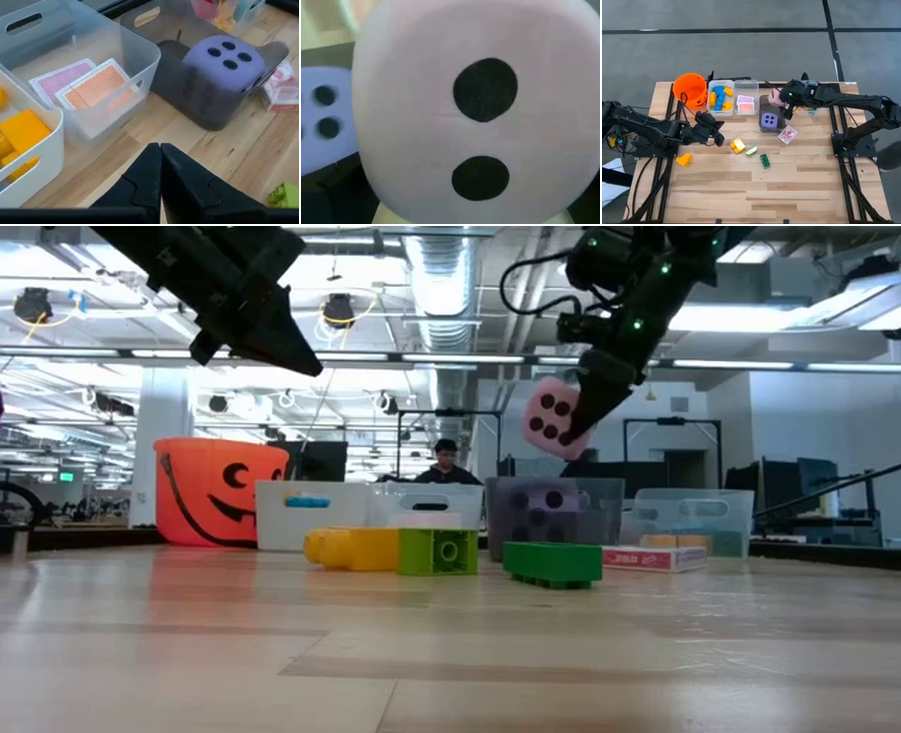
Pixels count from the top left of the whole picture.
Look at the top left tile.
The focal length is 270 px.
* **viewer distance to point x=21, y=120:** 28.5cm
* **viewer distance to point x=20, y=182:** 23.1cm
* **viewer distance to the purple die at x=225, y=64:** 30.7cm
* **viewer distance to point x=156, y=124:** 34.5cm
* **viewer distance to point x=68, y=166:** 29.4cm
* **viewer distance to point x=226, y=61:** 30.8cm
